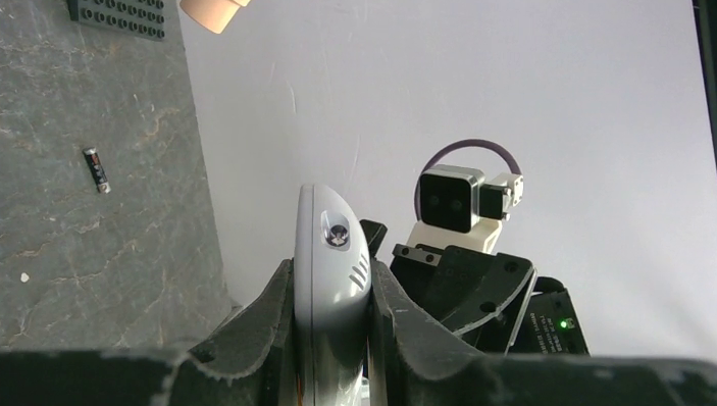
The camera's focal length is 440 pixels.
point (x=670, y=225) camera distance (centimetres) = 84.4
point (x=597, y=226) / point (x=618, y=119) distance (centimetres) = 20.3
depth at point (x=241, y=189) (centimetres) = 80.5
